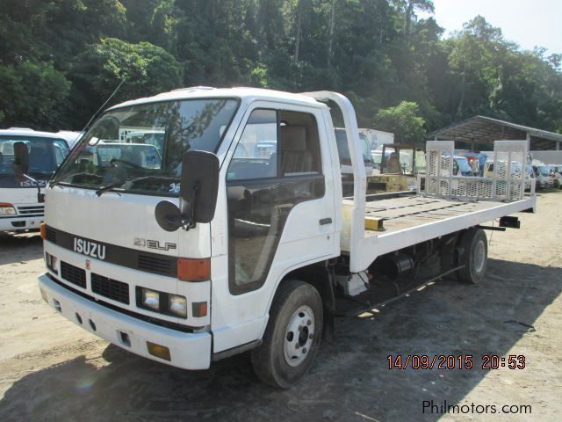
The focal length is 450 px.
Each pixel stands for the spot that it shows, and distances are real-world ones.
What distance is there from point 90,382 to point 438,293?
451 cm

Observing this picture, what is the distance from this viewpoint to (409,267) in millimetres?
5062

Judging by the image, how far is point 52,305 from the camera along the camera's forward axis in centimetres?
350

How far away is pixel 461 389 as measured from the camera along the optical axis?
12.0ft

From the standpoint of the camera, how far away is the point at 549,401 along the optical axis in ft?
11.5

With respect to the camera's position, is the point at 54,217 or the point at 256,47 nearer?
the point at 54,217

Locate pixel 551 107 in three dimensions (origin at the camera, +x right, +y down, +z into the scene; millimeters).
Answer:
(36967, -14126, 62125)

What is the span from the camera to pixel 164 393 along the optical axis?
11.1ft

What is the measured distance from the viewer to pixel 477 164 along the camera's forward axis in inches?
1027

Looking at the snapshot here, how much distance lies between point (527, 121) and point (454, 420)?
72.0 m

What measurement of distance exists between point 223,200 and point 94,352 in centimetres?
225

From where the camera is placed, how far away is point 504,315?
211 inches

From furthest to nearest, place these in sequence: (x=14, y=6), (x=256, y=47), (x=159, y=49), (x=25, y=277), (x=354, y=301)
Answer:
(x=256, y=47), (x=159, y=49), (x=14, y=6), (x=25, y=277), (x=354, y=301)

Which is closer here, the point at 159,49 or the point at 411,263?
the point at 411,263

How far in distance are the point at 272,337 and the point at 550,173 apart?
3072 cm

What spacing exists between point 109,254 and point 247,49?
49060 millimetres

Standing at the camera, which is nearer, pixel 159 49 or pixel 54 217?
pixel 54 217

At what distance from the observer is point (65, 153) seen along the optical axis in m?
8.96

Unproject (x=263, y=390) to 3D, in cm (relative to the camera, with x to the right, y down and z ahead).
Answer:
(-13, 137, 346)

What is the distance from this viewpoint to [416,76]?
6162 centimetres

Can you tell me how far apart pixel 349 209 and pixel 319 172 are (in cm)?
51

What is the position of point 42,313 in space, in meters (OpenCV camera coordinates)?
(-2.61, 1.12, 4.97)

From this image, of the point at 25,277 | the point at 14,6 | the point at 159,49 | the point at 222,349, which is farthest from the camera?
the point at 159,49
